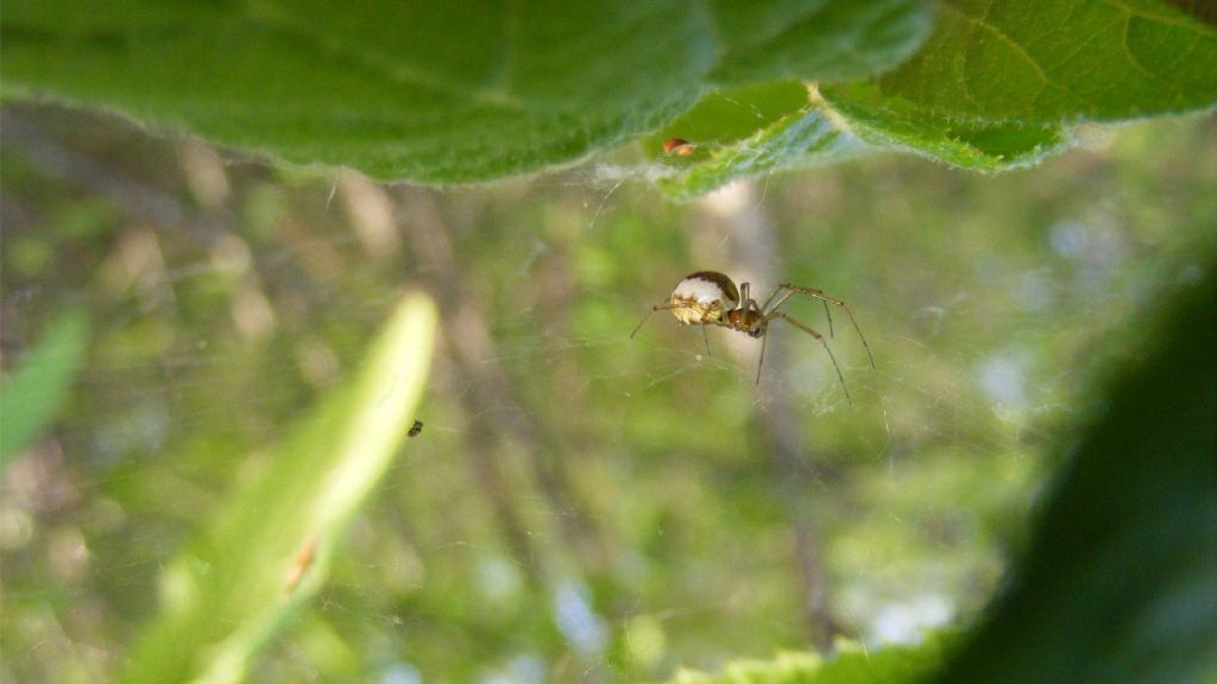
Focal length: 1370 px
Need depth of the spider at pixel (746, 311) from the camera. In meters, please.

The camera is 0.07 meters from the spider at pixel (746, 311).

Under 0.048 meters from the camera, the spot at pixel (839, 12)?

Yep

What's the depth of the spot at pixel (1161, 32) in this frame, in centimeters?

Around 4 centimeters.

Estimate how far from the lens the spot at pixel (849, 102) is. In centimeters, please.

Its depth is about 4 centimeters.

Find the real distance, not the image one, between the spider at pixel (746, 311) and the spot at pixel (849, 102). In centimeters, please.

I get 3 centimeters.

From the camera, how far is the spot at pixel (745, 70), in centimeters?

Looks like 3 centimeters.

